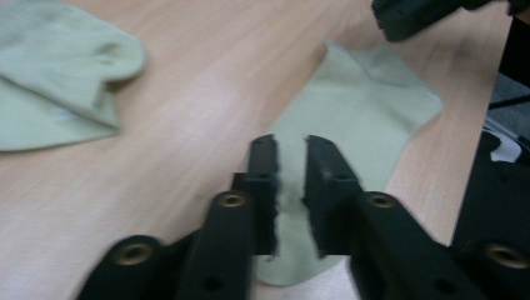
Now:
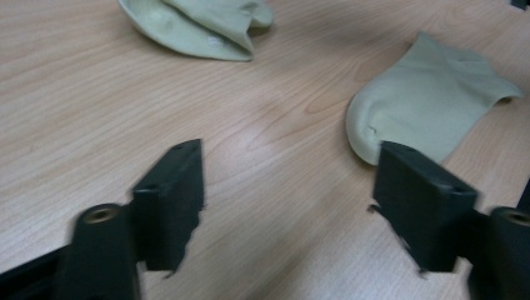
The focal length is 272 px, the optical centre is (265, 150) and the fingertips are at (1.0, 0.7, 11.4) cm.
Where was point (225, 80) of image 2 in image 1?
[83, 177]
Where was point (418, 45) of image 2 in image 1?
[328, 59]
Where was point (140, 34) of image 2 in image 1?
out of view
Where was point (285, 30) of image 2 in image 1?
[167, 65]
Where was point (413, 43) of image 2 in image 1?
[323, 54]
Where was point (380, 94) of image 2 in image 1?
[288, 139]
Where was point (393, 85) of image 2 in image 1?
[302, 124]
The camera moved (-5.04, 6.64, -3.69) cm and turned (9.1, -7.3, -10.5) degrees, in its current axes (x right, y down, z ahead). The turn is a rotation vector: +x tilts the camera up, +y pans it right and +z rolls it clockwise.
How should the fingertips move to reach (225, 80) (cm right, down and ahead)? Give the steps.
Same point in image 1: (83, 177)
Lens distortion: small
Without the rotation = (83, 177) rotated by (-9.1, 7.3, 10.5) degrees = (121, 189)
Disparity in y = 189 − 80 = 109 px
Pixels from centre = 189 − 150 = 39 px
Depth = (focal length × move down − pixels from centre × move ahead) / disparity = (272 × 6.64 − 39 × (-3.69)) / 109 = (1806.08 − (-143.91)) / 109 = 1949.99 / 109 = 17.9 cm
Right of the camera = (x − centre x) × depth / focal length = (225 − 265) × 17.9 / 272 = -2.6 cm
Down from the camera = (y − centre y) × depth / focal length = (80 − 150) × 17.9 / 272 = -4.6 cm
Offset = (right, down, depth) − fingertips = (-2.6, -4.6, 17.9) − (1.0, 0.7, 11.4) = (-3.6, -5.3, 6.5) cm
Would the fingertips close on that exact spot? no
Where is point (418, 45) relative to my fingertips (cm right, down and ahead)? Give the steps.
Same point in image 1: (328, 59)
Lens distortion: small
Without the rotation = (328, 59) rotated by (-9.1, 7.3, 10.5) degrees = (375, 118)
Disparity in y = 118 − 45 = 73 px
Pixels from centre = 118 − 150 = -32 px
Depth = (focal length × move down − pixels from centre × move ahead) / disparity = (272 × 6.64 − (-32) × (-3.69)) / 73 = (1806.08 − 118.08) / 73 = 1688 / 73 = 23.1 cm
Right of the camera ≈ 13.1 cm
Down from the camera ≈ -9.0 cm
Offset = (right, down, depth) − fingertips = (13.1, -9.0, 23.1) − (1.0, 0.7, 11.4) = (12.1, -9.7, 11.7) cm
Would the fingertips close on that exact spot? no
